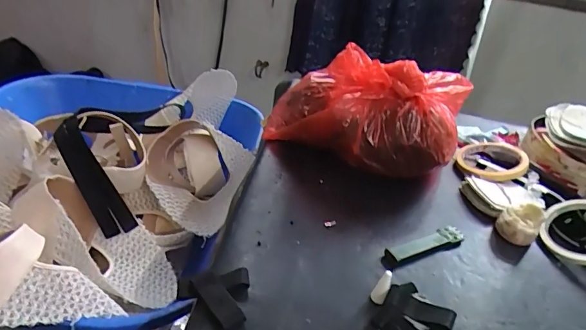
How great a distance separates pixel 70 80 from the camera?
93.1 centimetres

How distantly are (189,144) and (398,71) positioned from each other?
0.394 metres

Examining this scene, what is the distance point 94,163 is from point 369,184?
392 millimetres

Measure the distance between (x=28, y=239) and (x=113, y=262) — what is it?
0.475ft

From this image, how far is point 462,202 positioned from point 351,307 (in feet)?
0.793

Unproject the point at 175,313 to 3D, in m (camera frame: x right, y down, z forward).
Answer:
(-0.121, 0.153, 0.429)

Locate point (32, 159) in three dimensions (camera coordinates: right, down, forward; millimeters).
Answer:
(-423, -9, 677)

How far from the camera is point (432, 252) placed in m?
0.443

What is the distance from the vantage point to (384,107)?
50.7cm

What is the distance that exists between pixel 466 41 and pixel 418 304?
1281mm

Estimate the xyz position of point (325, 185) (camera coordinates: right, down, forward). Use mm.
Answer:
(40, 25, 518)

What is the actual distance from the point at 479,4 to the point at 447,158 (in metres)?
0.926

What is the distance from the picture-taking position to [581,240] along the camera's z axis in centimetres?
49.4

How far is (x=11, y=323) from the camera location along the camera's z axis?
0.392m

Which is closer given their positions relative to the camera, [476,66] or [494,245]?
[494,245]

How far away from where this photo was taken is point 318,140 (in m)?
0.534

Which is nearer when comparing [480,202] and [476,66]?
[480,202]

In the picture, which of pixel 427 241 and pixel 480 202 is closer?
pixel 427 241

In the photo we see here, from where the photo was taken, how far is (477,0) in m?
1.238

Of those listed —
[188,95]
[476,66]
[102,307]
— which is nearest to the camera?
[102,307]

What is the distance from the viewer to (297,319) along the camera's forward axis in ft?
1.161

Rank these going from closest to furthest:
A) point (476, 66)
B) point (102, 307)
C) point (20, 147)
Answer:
point (102, 307), point (20, 147), point (476, 66)

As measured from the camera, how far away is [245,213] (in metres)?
0.456
